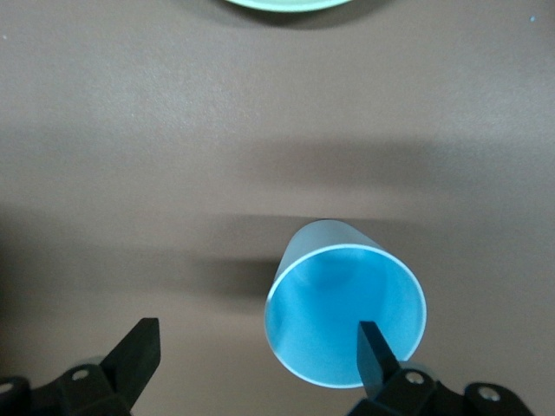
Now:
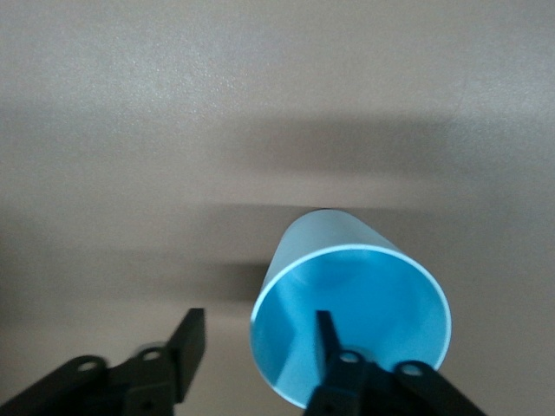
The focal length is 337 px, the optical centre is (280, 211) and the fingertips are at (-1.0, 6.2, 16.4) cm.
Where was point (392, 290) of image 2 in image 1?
[381, 287]
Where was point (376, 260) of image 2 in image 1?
[367, 258]
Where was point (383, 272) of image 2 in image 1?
[372, 270]
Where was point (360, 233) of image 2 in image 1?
[355, 237]
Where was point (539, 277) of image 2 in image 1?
[512, 280]
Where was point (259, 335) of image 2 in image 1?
[270, 318]
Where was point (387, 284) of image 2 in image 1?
[377, 283]
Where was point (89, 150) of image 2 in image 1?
[126, 168]
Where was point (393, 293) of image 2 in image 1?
[382, 289]
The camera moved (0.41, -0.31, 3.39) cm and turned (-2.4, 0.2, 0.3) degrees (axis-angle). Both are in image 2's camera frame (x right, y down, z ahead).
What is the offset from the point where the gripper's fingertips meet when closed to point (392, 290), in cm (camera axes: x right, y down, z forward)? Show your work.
Match in image 1: (381, 287)
Lens distortion: small
Without the rotation = (381, 287) rotated by (2.4, -0.2, -0.3) degrees = (379, 272)
Disparity in y = 272 - 290 = -18 px
Pixels from centre = 272 - 211 = 61 px
Depth = (focal length × move down - pixels from centre × move ahead) / disparity = (337 × (-0.31) - 61 × 3.39) / (-18) = (-104.47 - 206.79) / (-18) = -311.26 / (-18) = 17.3 cm
Right of the camera = (x - centre x) × depth / focal length = (392 - 280) × 17.3 / 337 = 5.7 cm
Down from the camera = (y - centre y) × depth / focal length = (290 - 211) × 17.3 / 337 = 4.1 cm
From the fingertips = (right, down, depth) - fingertips = (5.7, 4.1, 17.3) - (-1.0, 6.2, 16.4) = (6.7, -2.1, 0.9) cm
If I closed now, would that point be between the fingertips? no
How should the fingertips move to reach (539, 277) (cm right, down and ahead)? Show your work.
Match in image 1: (512, 280)
Lens distortion: small
Without the rotation = (512, 280) rotated by (2.4, -0.2, -0.3) degrees = (509, 264)
Disparity in x = 509 - 539 = -30 px
Pixels from centre = 509 - 280 = 229 px
Depth = (focal length × move right - pixels from centre × move ahead) / disparity = (337 × 0.41 - 229 × 3.39) / (-30) = (138.17 - 776.31) / (-30) = -638.14 / (-30) = 21.3 cm
Right of the camera ≈ 16.6 cm
Down from the camera ≈ 4.2 cm
From the fingertips = (right, down, depth) - fingertips = (16.6, 4.2, 21.3) - (-1.0, 6.2, 16.4) = (17.6, -2.0, 4.9) cm
If I closed now, would that point be between the fingertips? no
